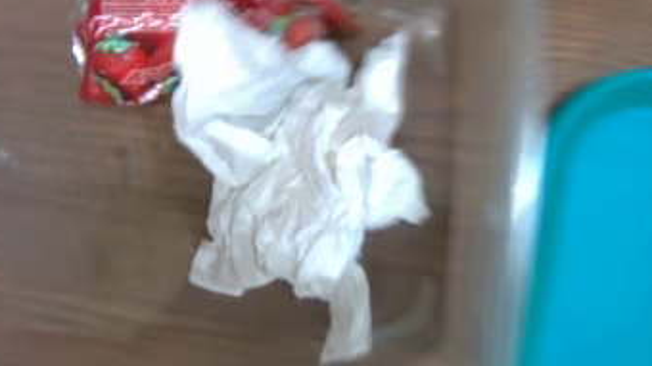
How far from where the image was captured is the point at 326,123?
0.244 m

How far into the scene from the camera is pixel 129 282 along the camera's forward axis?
289mm

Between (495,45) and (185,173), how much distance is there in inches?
5.84

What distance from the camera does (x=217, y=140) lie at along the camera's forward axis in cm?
25.4

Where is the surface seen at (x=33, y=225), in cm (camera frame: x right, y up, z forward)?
(-12.9, -1.9, 29.5)

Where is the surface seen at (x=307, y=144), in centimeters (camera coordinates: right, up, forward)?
(-0.6, 1.5, 24.3)

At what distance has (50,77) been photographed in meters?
0.295

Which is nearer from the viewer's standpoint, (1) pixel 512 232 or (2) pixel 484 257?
(1) pixel 512 232

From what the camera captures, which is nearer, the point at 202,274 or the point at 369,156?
the point at 369,156

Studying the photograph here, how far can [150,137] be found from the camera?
28.8 cm

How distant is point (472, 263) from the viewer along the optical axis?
0.267 meters

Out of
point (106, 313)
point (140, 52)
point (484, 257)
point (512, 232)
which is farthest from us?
point (106, 313)

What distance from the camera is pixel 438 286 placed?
0.883ft

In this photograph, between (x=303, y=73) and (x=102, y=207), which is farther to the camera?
(x=102, y=207)

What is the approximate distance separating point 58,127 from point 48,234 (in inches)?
1.89

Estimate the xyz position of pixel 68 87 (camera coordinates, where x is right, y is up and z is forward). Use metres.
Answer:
(-0.113, 0.043, 0.294)

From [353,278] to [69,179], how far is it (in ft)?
0.454

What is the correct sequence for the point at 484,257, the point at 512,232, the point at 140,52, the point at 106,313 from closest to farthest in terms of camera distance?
the point at 512,232 < the point at 140,52 < the point at 484,257 < the point at 106,313

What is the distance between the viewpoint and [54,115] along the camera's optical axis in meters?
0.295

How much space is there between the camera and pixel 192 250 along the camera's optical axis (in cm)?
28.5

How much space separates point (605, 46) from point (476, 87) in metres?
0.059

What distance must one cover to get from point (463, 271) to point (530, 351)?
0.045 m

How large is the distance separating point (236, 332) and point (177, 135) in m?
0.091
